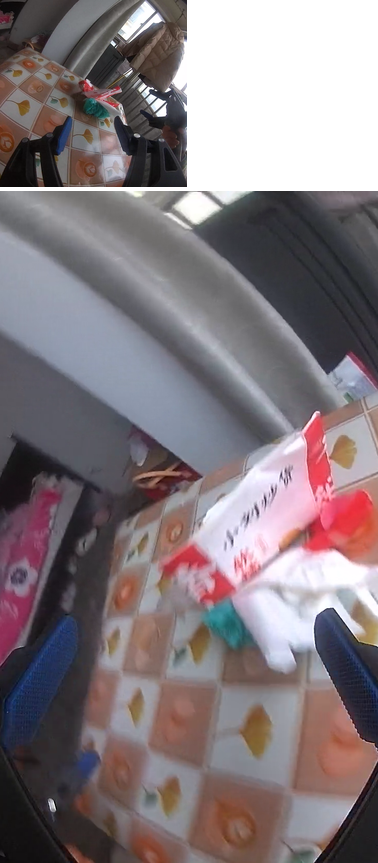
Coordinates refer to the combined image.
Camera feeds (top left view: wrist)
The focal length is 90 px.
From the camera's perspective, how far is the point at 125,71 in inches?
54.76

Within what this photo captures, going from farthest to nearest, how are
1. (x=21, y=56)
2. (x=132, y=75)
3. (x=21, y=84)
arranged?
1. (x=132, y=75)
2. (x=21, y=56)
3. (x=21, y=84)

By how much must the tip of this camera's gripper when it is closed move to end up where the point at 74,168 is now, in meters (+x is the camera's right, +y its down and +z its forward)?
(-0.040, 0.126, 0.012)

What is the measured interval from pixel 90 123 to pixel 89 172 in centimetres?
16.9

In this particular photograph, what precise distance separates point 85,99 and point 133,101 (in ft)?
4.156

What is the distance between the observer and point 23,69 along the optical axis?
246 millimetres

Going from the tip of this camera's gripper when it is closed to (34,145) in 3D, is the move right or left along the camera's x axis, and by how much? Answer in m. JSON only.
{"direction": "left", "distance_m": 0.052}

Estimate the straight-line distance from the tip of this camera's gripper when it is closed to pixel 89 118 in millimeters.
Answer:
189

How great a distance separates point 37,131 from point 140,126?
1.195 metres

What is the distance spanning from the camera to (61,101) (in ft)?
0.932

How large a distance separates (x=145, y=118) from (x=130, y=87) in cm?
72.0

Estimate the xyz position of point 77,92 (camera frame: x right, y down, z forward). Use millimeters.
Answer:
(-69, -4, 390)

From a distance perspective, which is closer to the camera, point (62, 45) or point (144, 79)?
point (62, 45)

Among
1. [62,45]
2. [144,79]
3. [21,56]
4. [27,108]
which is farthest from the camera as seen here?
[144,79]

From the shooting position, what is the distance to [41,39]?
81.4cm

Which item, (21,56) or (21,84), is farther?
(21,56)

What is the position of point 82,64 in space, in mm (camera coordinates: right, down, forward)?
(-109, -293, 857)

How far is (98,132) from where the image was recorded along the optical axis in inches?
11.13

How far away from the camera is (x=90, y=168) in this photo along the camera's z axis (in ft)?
0.526

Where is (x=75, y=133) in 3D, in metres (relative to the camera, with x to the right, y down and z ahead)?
(-0.050, 0.112, 0.224)

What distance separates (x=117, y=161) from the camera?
224mm

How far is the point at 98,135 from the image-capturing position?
272 mm

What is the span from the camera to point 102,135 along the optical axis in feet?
0.925

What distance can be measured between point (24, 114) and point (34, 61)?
0.293 m

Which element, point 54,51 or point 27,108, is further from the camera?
point 54,51

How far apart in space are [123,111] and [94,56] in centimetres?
59.2

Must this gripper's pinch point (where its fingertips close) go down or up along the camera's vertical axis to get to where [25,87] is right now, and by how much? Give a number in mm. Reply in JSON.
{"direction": "up", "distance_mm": 60}
